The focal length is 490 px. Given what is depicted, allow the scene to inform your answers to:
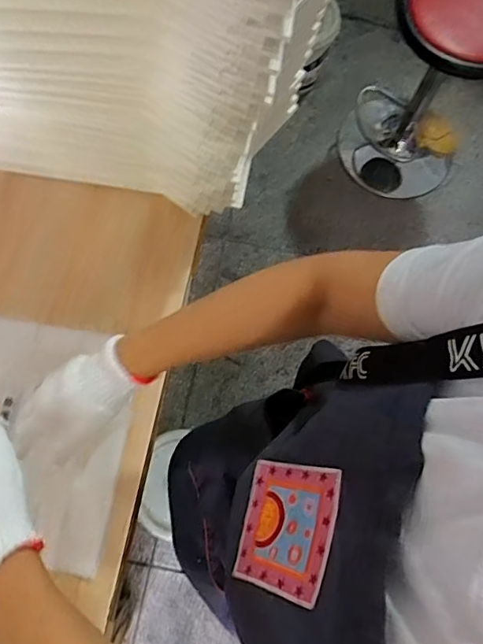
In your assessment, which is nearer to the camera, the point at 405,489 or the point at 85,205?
the point at 405,489

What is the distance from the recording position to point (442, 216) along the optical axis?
5.677 ft

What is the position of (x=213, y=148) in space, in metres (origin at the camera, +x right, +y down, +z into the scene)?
(-0.033, -0.202, 0.565)

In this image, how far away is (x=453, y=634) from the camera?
214mm

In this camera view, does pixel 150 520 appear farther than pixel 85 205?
Yes

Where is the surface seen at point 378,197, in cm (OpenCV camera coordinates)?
(48.4, -44.3, 174.6)

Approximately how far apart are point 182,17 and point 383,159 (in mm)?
1403

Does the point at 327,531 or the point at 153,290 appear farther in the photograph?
the point at 153,290

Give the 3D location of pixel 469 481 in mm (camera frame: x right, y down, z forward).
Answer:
(109, 77, 237)

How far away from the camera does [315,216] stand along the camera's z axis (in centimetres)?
168.7

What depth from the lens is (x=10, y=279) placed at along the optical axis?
0.674 metres

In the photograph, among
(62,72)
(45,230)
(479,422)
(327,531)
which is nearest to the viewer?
(479,422)

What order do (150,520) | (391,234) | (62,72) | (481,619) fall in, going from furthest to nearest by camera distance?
(391,234) > (150,520) > (62,72) > (481,619)

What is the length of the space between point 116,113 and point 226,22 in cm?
19.7

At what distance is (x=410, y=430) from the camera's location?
0.919ft

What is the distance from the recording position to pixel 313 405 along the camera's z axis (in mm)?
563

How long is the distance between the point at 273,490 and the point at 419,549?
123mm

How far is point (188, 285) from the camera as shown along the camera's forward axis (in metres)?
0.710

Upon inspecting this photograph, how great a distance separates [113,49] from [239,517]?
0.438 metres

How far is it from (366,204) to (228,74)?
4.447ft

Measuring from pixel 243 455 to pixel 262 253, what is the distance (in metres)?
1.143

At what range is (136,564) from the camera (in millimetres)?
1348

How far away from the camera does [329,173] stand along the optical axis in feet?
5.727
